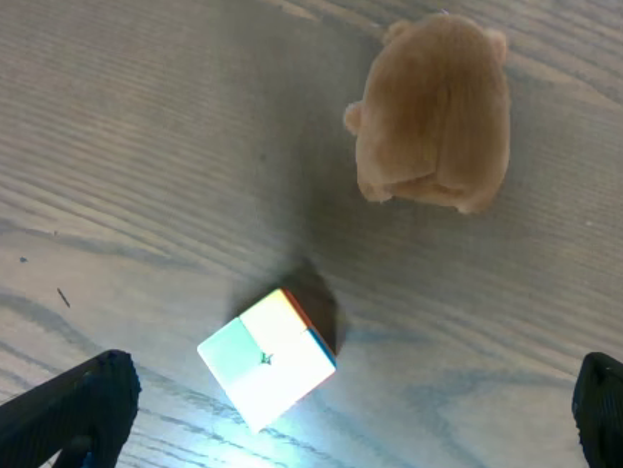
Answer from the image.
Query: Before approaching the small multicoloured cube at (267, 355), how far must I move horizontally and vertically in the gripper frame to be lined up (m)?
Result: Left: 0.039 m and down: 0.088 m
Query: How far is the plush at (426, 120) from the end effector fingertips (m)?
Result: 0.158 m
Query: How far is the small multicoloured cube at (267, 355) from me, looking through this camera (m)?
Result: 0.224 m
